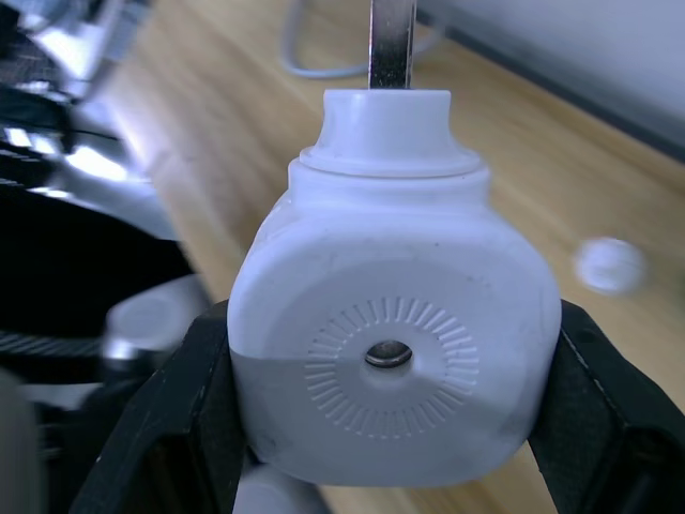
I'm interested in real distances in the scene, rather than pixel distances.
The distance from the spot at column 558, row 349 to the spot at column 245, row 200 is 0.328 m.
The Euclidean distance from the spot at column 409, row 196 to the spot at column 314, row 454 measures 0.051 m.
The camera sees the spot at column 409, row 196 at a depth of 0.064 m.
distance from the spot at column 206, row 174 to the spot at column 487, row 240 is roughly 0.393 m
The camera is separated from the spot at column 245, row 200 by 0.368 m.
